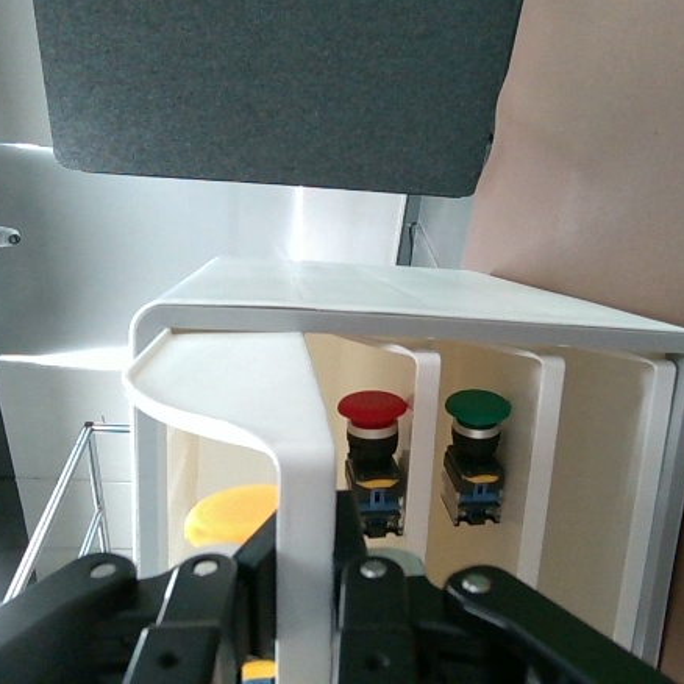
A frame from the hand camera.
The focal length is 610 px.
Please state how far the yellow cap near (213, 519) has to travel left/right, up/down and forward/back, in directions relative to the camera, to get to the green-capped button near (480, 409).
12.6cm right / 2.0cm up / 13.5cm forward
Taking the red-capped button near (372, 409) as the fixed target, in which direction, right or left, must the green-capped button near (480, 409) travel within the frame?
left
is the green-capped button near (480, 409) more than 2cm across
yes
